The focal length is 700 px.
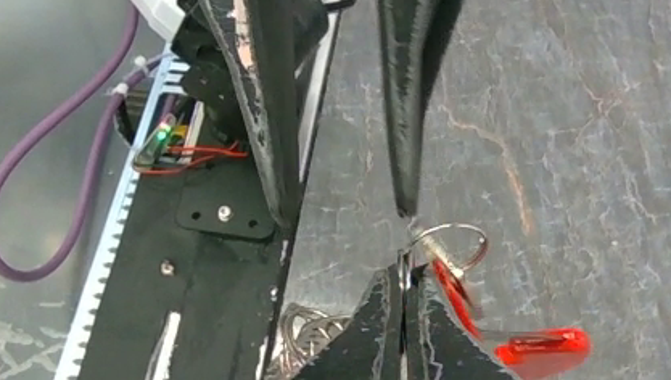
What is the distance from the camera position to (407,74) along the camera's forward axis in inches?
6.08

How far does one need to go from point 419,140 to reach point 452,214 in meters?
0.347

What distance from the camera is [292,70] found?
17.6 centimetres

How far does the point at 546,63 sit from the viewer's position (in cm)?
55.9

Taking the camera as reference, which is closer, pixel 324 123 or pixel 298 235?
pixel 298 235

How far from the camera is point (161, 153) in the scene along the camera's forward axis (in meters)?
0.519

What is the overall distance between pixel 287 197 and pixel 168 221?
0.344 metres

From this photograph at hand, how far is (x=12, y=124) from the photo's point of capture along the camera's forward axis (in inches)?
21.18

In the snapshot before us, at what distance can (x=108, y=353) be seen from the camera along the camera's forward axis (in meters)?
0.460

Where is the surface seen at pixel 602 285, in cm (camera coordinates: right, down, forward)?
(19.0, 6.8, 47.4)

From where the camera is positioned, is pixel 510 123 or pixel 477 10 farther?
pixel 477 10

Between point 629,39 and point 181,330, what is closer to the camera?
point 181,330

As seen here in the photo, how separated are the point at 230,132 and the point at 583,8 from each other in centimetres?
31.9

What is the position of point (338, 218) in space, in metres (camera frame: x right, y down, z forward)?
(0.004, 0.020, 0.503)

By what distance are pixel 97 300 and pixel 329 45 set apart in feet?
0.848

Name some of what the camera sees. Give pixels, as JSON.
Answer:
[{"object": "keyring", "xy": [451, 242]}]

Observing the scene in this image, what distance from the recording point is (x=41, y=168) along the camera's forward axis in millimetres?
522

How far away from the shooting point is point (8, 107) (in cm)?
54.5
